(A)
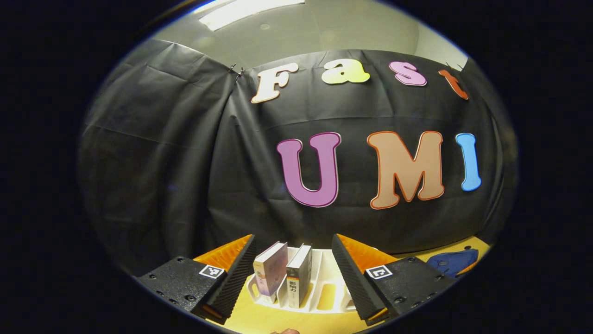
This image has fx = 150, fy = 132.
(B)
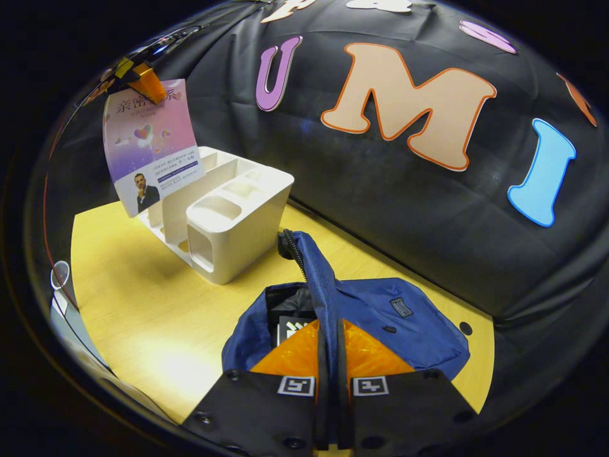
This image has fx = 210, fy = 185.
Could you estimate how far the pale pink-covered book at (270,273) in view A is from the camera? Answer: 10.5 in
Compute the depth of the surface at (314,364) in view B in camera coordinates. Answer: 3.2 in
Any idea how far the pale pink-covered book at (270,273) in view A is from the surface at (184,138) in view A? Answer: 27.2 in
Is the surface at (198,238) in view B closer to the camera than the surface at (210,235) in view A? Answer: yes
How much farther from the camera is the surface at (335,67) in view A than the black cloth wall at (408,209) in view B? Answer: 5.4 in
